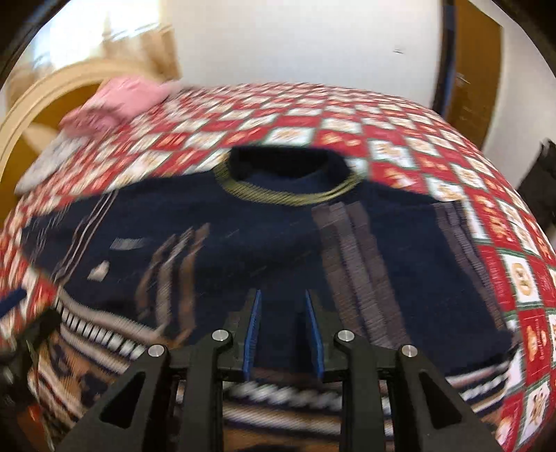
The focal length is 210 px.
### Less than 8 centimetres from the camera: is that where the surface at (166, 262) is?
no

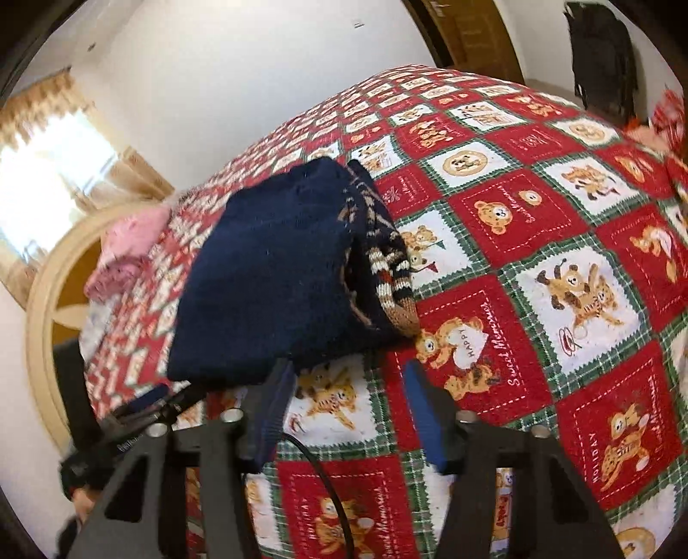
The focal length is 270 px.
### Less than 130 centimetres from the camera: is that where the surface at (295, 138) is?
yes

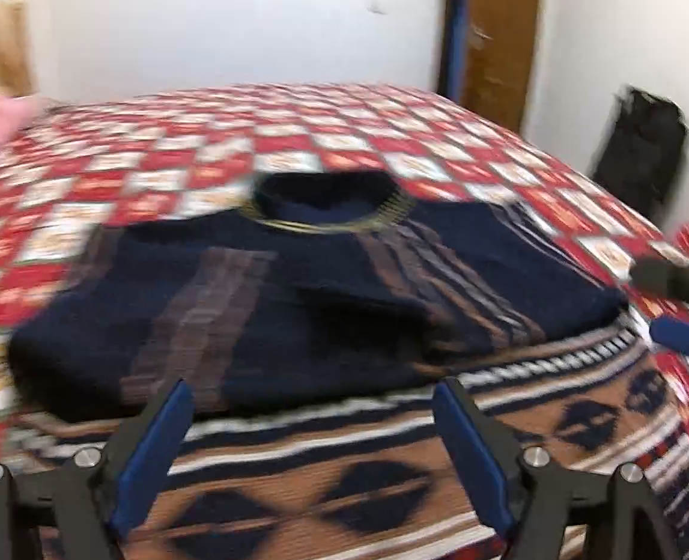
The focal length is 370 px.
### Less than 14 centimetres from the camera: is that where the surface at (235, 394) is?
no

